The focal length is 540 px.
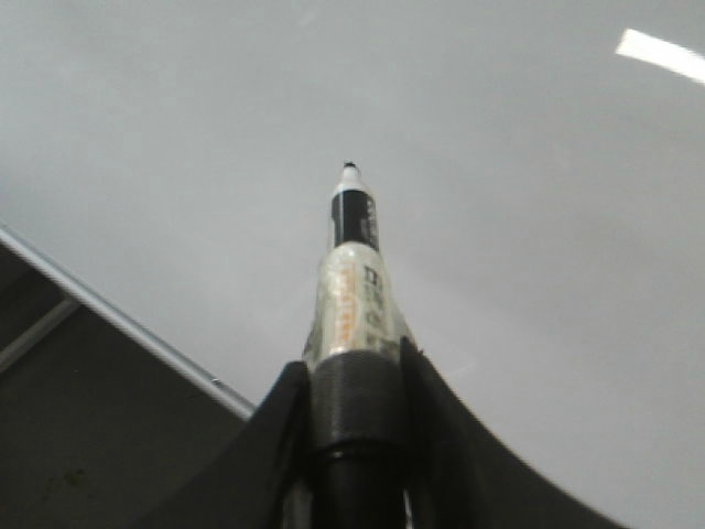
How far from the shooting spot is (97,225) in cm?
46.4

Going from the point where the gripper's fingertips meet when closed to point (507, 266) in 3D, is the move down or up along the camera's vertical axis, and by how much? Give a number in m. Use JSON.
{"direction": "up", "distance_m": 0.024}

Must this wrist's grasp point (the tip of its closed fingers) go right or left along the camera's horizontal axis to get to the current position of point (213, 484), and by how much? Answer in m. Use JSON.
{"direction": "left", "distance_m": 0.021}

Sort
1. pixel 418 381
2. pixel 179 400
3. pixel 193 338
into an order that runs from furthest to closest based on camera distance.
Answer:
pixel 179 400 > pixel 193 338 > pixel 418 381

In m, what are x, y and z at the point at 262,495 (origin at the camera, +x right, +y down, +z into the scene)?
(-0.011, 0.030, 0.067)

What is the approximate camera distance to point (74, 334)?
4.026ft

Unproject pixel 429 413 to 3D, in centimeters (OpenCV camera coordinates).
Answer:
(1.3, 2.6, 8.8)

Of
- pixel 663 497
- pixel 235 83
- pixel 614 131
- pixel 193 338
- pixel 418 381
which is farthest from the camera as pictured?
pixel 193 338

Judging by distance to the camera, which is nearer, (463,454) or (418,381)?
(463,454)

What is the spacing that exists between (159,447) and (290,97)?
3.120 ft

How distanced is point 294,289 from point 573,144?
0.21m

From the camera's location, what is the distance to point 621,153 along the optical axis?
276mm

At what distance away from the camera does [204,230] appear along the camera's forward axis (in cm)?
41.4

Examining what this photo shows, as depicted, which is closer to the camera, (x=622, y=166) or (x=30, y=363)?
(x=622, y=166)

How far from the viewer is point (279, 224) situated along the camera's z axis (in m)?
0.38

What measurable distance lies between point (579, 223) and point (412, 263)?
10.0 centimetres

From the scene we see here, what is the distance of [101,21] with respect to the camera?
0.41 meters

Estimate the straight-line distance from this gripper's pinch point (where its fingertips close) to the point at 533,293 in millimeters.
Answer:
223

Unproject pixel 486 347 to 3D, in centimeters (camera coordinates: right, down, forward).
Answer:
(8.5, 5.9, 33.5)

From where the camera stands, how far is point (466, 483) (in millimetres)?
69

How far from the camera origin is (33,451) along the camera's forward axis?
1.07 m

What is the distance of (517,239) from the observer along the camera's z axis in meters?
0.31

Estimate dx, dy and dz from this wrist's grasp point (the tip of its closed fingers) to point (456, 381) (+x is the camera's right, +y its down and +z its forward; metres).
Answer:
(0.066, 0.052, 0.234)

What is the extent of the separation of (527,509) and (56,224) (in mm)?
512

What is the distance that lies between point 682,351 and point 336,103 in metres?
0.24

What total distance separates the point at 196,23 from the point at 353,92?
12.6 cm

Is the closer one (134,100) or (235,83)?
(235,83)
